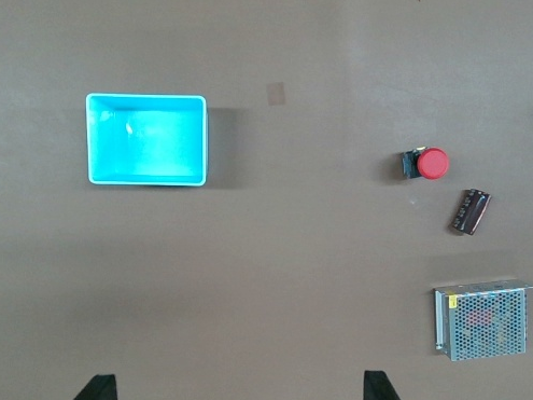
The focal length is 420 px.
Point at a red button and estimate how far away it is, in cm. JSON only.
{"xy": [432, 163], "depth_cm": 50.9}
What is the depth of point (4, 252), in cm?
59.1
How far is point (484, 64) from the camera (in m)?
0.569
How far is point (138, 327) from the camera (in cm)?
61.1
